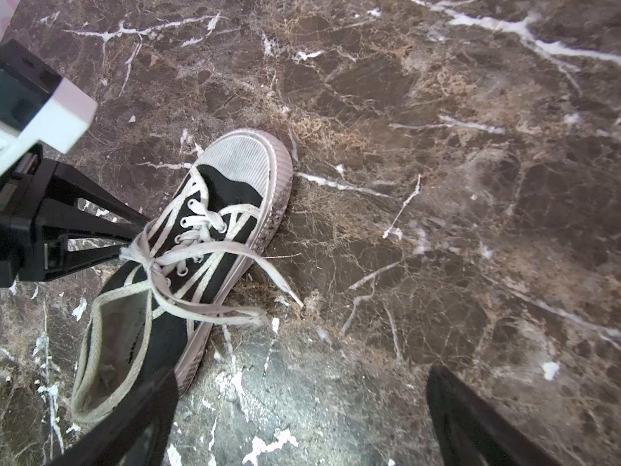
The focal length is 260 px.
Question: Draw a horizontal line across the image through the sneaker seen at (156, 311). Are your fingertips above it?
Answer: no

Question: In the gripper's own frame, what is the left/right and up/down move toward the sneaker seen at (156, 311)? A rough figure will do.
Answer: left 11 centimetres, down 5 centimetres

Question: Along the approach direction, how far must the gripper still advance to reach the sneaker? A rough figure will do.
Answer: 9 centimetres

